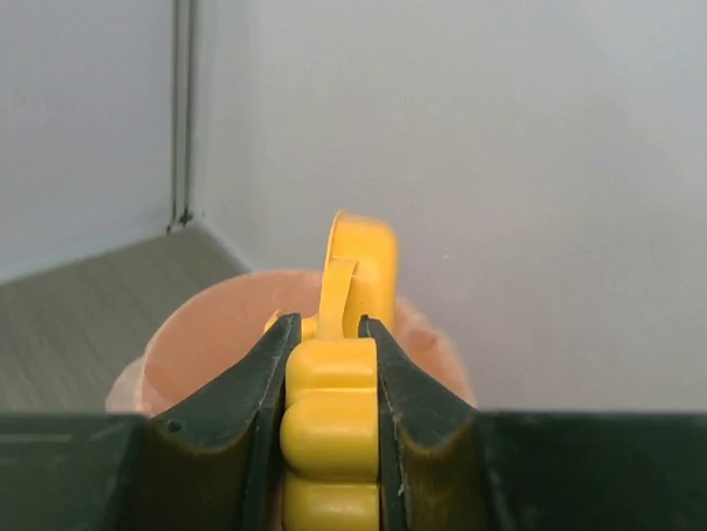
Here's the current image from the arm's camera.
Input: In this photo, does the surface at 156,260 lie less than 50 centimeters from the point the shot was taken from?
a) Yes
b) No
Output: b
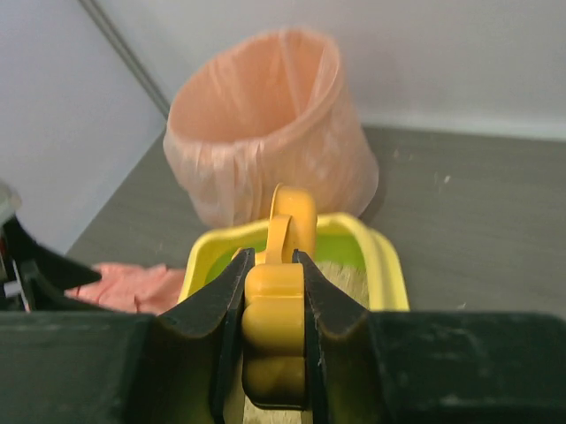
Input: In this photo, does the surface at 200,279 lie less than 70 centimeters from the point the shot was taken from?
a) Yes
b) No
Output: a
